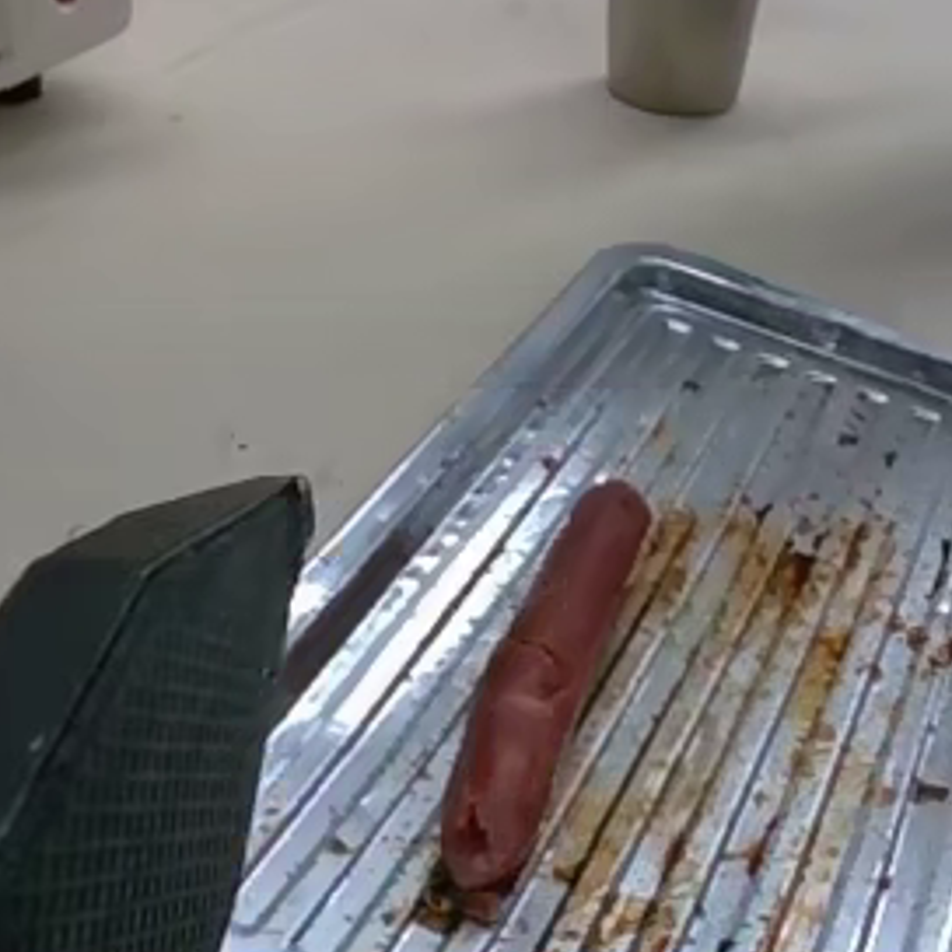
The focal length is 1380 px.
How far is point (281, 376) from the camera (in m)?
0.325
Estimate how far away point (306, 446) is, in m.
0.304
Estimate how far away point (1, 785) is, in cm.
6.1
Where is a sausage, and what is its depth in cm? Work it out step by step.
Position in the image: (544, 673)
Edge pixels: (480, 675), (578, 713)
Span in pixels = sqrt((578 - 480)**2 + (713 - 675)**2) = 105 px
Actual span ~ 1.8 cm
Distance = focal length * actual span / span in pixels = 1380 * 1.8 / 105 = 23.7 cm
